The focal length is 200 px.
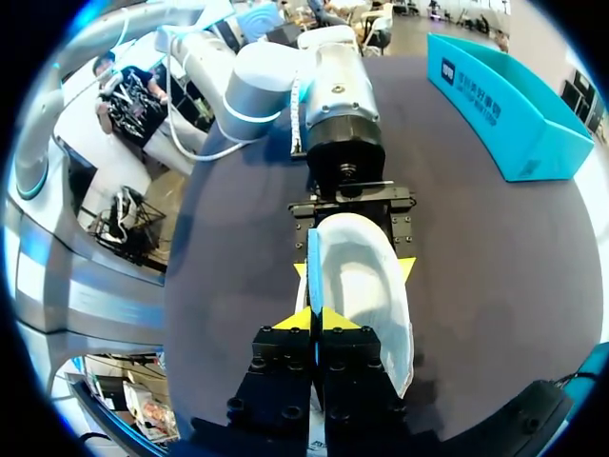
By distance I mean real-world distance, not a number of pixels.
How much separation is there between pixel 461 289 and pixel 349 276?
151mm

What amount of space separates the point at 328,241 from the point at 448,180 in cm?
23.1

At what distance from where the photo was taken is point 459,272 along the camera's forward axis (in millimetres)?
195

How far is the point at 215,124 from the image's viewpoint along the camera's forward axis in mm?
497

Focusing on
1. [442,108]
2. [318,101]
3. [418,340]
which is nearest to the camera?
[418,340]

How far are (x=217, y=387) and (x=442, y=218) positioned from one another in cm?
40.5

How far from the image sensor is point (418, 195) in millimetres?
246

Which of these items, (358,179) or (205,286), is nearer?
(358,179)

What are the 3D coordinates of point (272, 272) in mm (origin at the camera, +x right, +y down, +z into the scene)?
(-60, 51, 259)

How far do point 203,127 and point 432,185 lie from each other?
9.052 ft

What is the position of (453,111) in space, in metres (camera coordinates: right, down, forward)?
(0.282, -0.255, 0.288)

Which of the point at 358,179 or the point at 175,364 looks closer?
the point at 358,179

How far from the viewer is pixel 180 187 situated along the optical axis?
1778 millimetres

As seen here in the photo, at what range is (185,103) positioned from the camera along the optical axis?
1.93 metres

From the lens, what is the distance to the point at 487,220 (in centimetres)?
20.3

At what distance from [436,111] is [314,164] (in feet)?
1.10

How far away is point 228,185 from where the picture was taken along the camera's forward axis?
0.35 metres

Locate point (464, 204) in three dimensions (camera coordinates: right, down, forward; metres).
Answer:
(0.204, -0.042, 0.222)

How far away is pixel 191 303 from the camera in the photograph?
27.5 cm

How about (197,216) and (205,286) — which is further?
(197,216)

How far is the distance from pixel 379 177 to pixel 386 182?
11mm

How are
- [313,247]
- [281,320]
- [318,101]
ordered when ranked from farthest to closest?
[281,320] > [318,101] > [313,247]

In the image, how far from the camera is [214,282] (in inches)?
10.95
